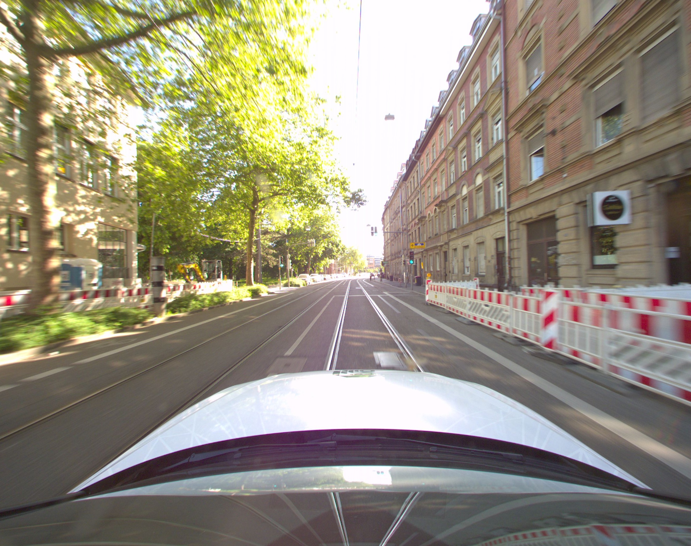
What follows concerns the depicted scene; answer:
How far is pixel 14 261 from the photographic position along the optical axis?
10.3 meters

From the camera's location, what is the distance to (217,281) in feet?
61.3

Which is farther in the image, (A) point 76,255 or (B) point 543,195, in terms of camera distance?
(A) point 76,255

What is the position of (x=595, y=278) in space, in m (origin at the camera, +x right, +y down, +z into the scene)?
(7.95, 0.21, 8.38)

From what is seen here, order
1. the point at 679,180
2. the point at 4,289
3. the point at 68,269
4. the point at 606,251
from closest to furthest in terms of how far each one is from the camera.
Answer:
1. the point at 679,180
2. the point at 606,251
3. the point at 4,289
4. the point at 68,269

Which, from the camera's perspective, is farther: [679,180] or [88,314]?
[88,314]

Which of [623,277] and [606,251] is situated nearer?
[623,277]

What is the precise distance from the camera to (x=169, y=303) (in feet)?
36.7

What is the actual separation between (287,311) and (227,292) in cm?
707

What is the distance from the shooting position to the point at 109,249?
18552mm

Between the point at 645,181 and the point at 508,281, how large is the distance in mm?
6187

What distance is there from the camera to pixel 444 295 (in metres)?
10.4

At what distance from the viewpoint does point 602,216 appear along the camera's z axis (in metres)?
7.06

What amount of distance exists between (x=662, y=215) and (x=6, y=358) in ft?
49.9

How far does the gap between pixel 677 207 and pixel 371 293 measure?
14.8m

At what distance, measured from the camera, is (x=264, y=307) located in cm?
1241

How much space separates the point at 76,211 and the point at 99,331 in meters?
10.5

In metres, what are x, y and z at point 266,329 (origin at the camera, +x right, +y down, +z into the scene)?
(-2.34, 1.60, 7.23)

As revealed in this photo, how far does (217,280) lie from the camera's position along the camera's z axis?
18628 mm

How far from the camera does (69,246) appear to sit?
42.7ft

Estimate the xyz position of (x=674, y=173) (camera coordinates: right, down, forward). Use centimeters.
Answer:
(771, -229, 615)

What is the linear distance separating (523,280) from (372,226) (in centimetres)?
1333

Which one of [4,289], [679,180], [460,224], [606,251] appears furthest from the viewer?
[460,224]
